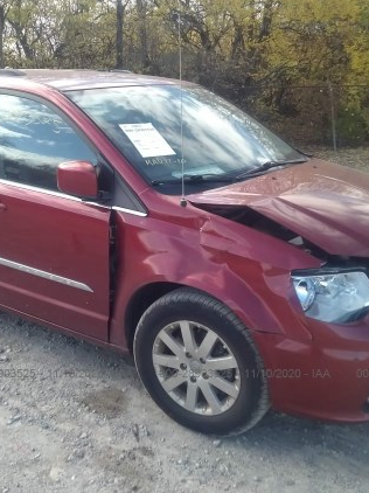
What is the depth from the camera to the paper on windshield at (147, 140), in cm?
353.9
